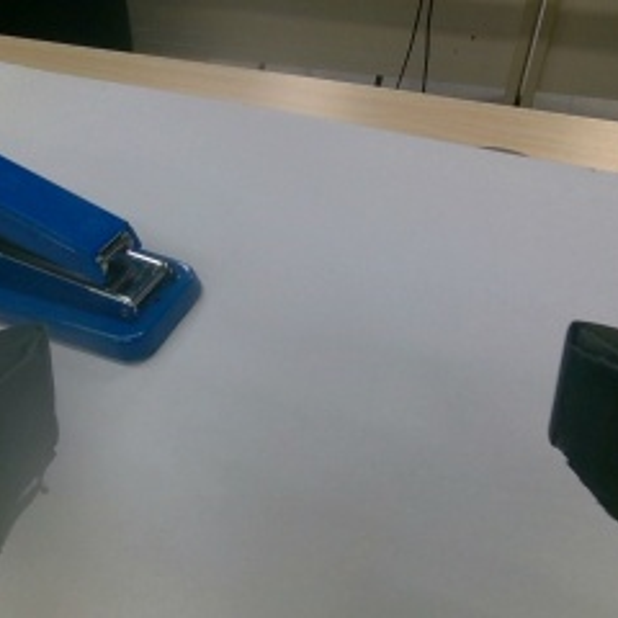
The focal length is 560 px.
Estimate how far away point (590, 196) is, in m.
0.26
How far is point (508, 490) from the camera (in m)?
0.16
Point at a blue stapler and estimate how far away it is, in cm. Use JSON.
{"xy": [21, 253], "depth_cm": 22.1}
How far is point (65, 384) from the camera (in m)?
0.20
